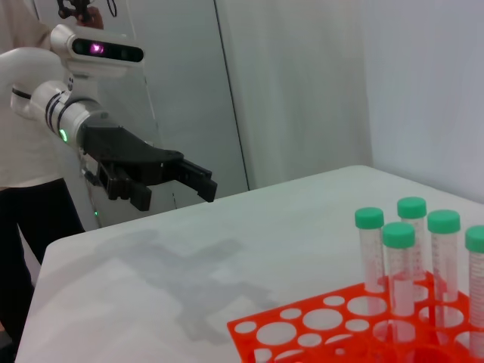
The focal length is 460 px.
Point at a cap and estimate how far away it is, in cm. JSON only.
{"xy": [368, 218], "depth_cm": 30.8}
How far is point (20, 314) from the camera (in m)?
1.32
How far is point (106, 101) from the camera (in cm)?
189.6
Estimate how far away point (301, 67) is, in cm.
120.2
